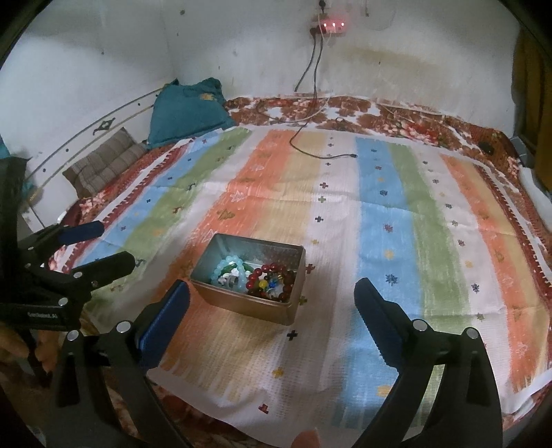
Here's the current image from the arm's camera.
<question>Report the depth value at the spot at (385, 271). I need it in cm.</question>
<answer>30.6 cm</answer>
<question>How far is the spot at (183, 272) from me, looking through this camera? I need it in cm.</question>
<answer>33.3 cm</answer>
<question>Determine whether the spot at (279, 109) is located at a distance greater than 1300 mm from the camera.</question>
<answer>No</answer>
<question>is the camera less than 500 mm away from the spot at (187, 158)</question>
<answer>No</answer>
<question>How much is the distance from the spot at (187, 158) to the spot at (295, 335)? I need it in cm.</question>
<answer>66.1 cm</answer>
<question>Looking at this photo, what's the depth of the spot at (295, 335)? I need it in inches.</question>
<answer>10.0 in</answer>
